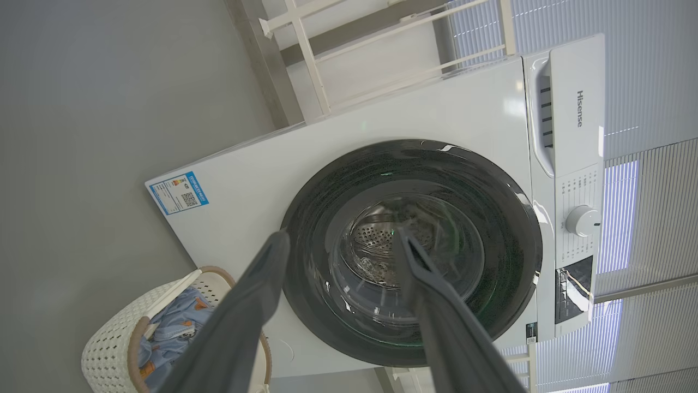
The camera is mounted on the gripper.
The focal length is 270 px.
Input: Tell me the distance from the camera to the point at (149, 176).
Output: The camera depth at the point at (149, 176) is 51.5 centimetres.
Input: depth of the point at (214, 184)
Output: The photo places the point at (214, 184) at a depth of 47.2 centimetres.
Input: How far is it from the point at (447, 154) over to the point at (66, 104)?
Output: The segment joining the point at (447, 154) and the point at (66, 104) has a length of 57.9 centimetres.
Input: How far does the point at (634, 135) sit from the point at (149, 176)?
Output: Straight-line distance, the point at (149, 176) to the point at (634, 135): 176.0 centimetres.
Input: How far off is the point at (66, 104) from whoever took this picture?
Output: The depth of the point at (66, 104) is 39.7 centimetres.
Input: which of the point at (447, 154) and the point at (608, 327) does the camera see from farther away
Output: Ranking the point at (447, 154) and the point at (608, 327) by depth, the farther comes out as the point at (608, 327).
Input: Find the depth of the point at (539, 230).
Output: The camera is separated from the point at (539, 230) by 42.7 centimetres.
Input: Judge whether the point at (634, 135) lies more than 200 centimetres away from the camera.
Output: no
